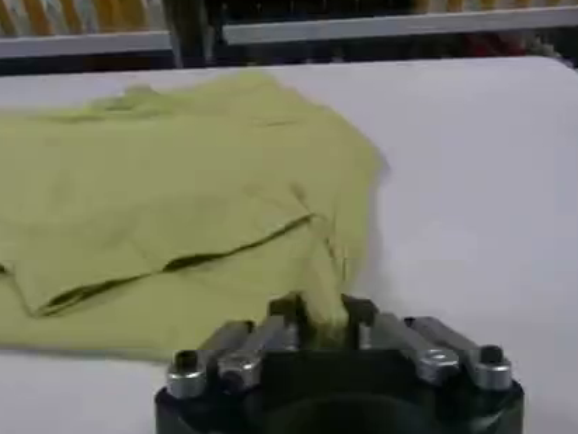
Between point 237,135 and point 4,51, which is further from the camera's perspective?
point 4,51

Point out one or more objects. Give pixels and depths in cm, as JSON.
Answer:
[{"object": "shirt", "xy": [111, 211], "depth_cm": 31.6}]

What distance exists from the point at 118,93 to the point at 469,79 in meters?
0.39

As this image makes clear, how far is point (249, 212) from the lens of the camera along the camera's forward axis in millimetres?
303

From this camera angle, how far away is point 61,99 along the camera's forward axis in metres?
0.51

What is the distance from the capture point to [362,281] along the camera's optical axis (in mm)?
249

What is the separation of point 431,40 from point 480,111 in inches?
35.62

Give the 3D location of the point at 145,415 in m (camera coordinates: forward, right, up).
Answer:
(0.193, -0.058, -0.081)

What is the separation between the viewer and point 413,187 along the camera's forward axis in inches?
12.76

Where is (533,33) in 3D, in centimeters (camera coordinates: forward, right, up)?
(122.5, 67.0, 50.2)

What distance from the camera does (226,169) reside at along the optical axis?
359 millimetres

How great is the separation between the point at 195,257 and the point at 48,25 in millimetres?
1020

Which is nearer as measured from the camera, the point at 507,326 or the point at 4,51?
the point at 507,326

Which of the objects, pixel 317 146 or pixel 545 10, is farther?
pixel 545 10

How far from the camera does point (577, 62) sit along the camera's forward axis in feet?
3.83

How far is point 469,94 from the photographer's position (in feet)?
1.52

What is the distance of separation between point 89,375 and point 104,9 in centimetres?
102.7

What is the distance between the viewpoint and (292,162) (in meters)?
0.36
